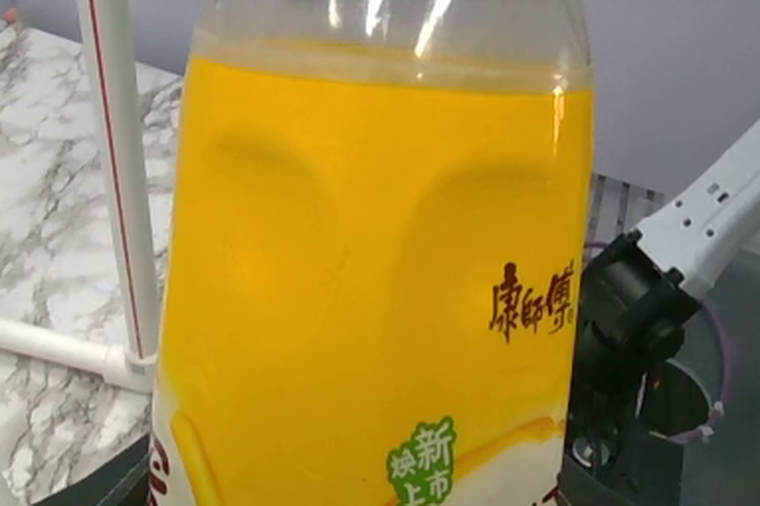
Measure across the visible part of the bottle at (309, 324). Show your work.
True size ~ 4.9 cm
Endpoints: (164, 310), (573, 351)
Apparent size = sqrt((573 - 164)**2 + (351 - 310)**2) = 411 px
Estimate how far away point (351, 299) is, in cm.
7.9
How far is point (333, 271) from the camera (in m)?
0.078
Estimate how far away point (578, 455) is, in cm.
64.0
